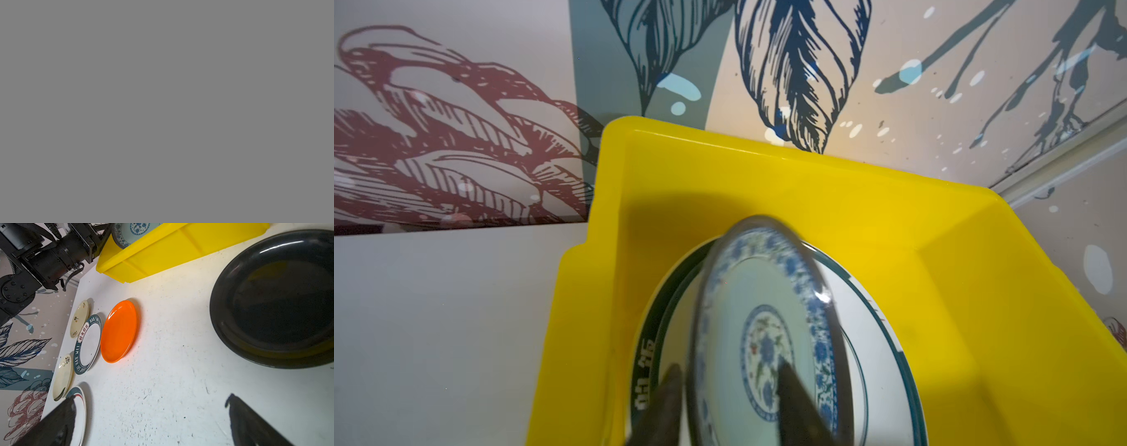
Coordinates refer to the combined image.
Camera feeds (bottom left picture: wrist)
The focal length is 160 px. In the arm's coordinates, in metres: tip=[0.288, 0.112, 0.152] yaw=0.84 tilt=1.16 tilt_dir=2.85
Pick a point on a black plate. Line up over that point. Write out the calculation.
Black plate: at (295, 299)
Going straight down, the gripper lands at: (236, 408)
Gap right in the picture ~ 0.090 m
Gap up in the picture ~ 0.101 m
Picture right, in the arm's axes = (cos(yaw), sin(yaw)) = (cos(0.84), sin(0.84)) = (0.667, 0.745)
Picture up, in the arm's axes = (-sin(yaw), cos(yaw)) = (-0.745, 0.667)
Move = gap right * picture right + gap up * picture up = 0.090 * (0.667, 0.745) + 0.101 * (-0.745, 0.667) = (-0.015, 0.134) m
Target = tip + move = (0.288, 0.112) + (-0.015, 0.134) = (0.273, 0.246) m
Length of the move = sqrt((-0.015)**2 + 0.134**2) = 0.135 m
Lined up to begin with (within 0.02 m)? 0.135 >= 0.02, so no
